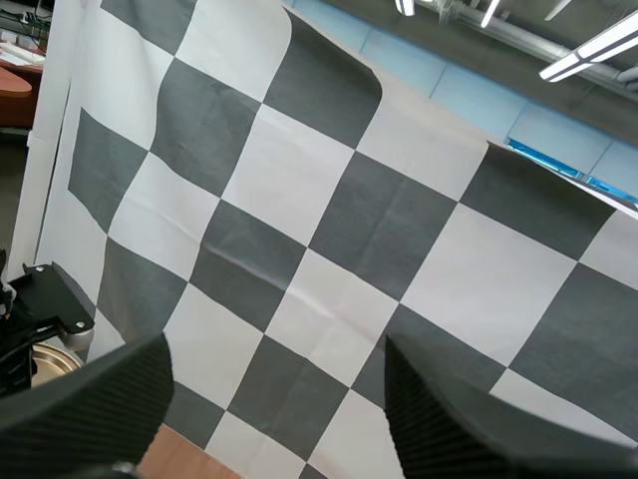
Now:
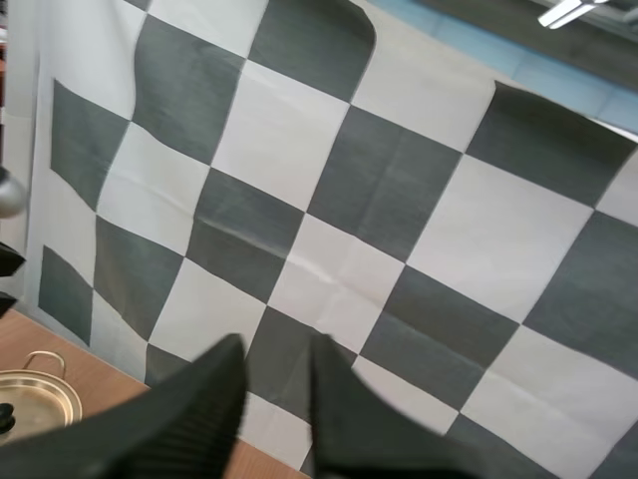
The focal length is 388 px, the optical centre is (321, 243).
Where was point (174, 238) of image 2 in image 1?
[180, 263]
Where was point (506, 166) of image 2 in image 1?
[497, 216]
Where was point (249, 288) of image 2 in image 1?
[248, 317]
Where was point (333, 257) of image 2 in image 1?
[331, 292]
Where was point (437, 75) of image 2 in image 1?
[436, 130]
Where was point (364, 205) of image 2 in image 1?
[363, 244]
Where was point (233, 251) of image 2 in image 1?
[236, 280]
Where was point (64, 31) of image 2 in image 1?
[96, 67]
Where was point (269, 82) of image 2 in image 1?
[282, 125]
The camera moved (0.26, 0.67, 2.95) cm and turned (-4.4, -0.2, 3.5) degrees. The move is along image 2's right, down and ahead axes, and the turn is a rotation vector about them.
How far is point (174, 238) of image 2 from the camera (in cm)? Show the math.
In image 1: (180, 263)
Lens distortion: small
Without the rotation = (180, 263) rotated by (4.4, 0.2, -3.5) degrees = (182, 242)
Shift in x = 182 − 174 = 8 px, too small to triangulate
Estimated depth ≈ 62.3 cm
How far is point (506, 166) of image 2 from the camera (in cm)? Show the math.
In image 1: (497, 216)
Lens distortion: small
Without the rotation = (497, 216) rotated by (4.4, 0.2, -3.5) degrees = (497, 175)
Shift in x = 497 − 506 = -9 px, too small to triangulate
Estimated depth ≈ 46.4 cm
